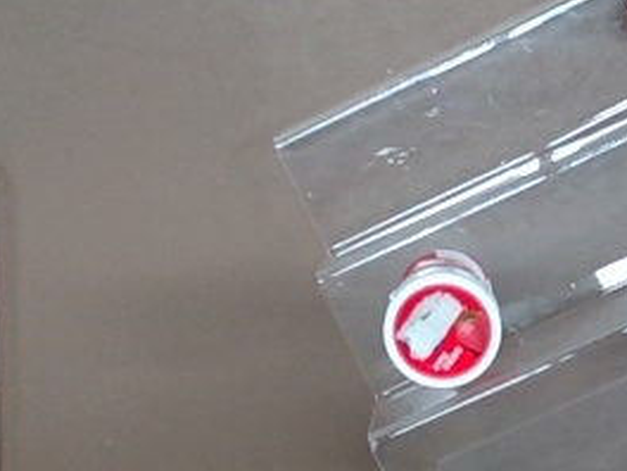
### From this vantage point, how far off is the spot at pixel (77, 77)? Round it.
59 cm

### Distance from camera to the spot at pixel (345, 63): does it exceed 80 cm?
nope

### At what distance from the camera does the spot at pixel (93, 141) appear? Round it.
59 cm

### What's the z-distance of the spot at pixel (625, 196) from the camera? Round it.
54 cm

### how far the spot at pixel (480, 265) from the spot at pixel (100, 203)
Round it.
23 cm

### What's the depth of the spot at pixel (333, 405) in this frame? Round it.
59 cm

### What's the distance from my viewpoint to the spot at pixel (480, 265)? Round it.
56 cm

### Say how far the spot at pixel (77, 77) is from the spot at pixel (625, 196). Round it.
33 cm

